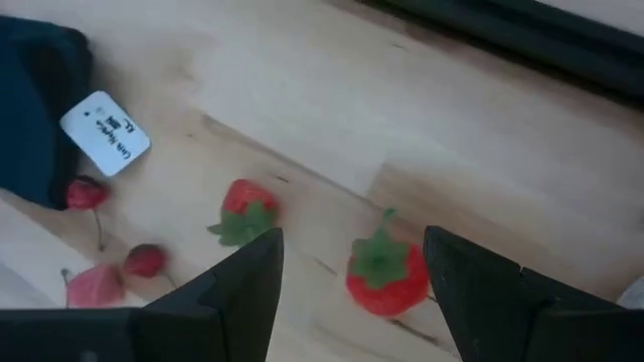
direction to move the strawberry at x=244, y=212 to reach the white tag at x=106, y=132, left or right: left
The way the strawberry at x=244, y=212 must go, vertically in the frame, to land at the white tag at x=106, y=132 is up.
